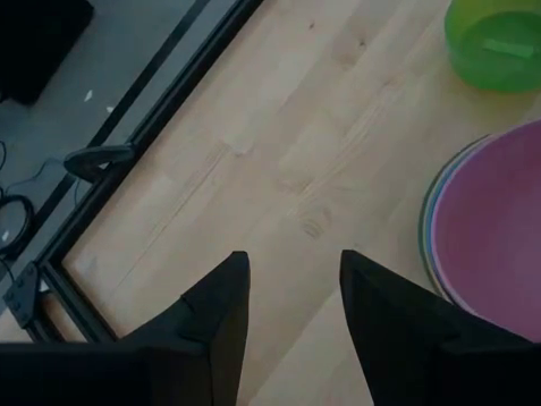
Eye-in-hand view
Input: If I push the pink bowl at pixel (529, 217) from its right side, will it move away from the centre or toward the centre of the photo?
Options: toward the centre | away from the centre
Output: toward the centre
Input: If I flick the lime green bowl at pixel (516, 36) sideways toward whichever left-or-right border of the image is closest, does it go right or left?
Options: left | right
Output: right
Input: Turning the photo upside down by flipping it top to bottom, on which side would the pink bowl at pixel (529, 217) appear, left or right?
Options: right | left
Output: right
